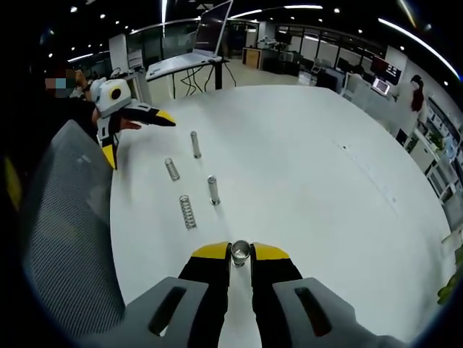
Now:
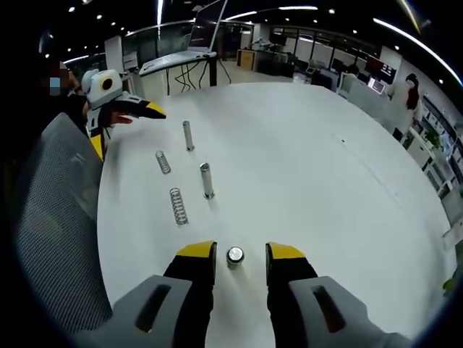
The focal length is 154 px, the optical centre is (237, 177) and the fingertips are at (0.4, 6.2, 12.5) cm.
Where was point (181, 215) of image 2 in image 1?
[190, 220]
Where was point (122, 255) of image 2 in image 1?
[136, 258]
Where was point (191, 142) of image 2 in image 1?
[198, 150]
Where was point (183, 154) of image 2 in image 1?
[191, 162]
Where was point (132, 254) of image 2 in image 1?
[146, 257]
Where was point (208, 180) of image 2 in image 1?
[215, 189]
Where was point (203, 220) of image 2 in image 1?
[210, 225]
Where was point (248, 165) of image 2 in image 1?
[251, 173]
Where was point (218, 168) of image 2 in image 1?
[224, 175]
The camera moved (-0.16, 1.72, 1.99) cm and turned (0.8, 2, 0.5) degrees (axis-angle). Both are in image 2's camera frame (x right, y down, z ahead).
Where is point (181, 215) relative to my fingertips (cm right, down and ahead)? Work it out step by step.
Same point in image 1: (190, 220)
Lens distortion: small
With the camera's turn undone = (190, 220) rotated by (-0.8, -2, -0.5) degrees = (184, 223)
Shift in y = 223 - 215 = 8 px, too small to triangulate
Depth by eye: about 19.5 cm
Right of the camera: about -7.6 cm
Down from the camera: about 5.2 cm
From the fingertips = (right, down, depth) - fingertips = (-7.6, 5.2, 19.5) - (0.4, 6.2, 12.5) = (-8.0, -1.0, 7.0) cm
Between the fingers? no
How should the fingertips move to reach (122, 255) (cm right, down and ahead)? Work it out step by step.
Same point in image 1: (136, 258)
Lens distortion: too large to triangulate
Depth by eye: about 14.4 cm
Right of the camera: about -15.6 cm
Down from the camera: about 10.6 cm
From the fingertips = (right, down, depth) - fingertips = (-15.6, 10.6, 14.4) - (0.4, 6.2, 12.5) = (-16.0, 4.4, 1.9) cm
Between the fingers? no
